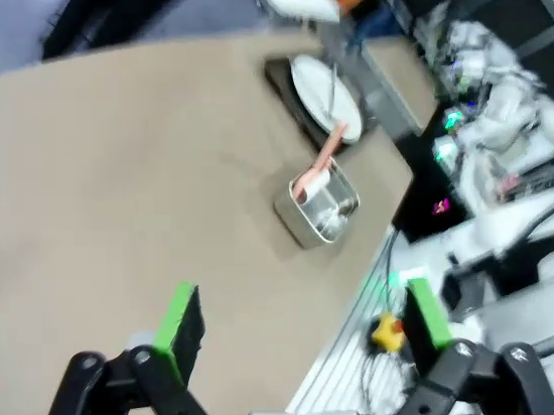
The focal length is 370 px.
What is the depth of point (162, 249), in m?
0.441
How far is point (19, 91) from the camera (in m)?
0.368
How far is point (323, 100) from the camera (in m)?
0.919
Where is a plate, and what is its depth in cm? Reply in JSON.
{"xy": [311, 74], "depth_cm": 93.5}
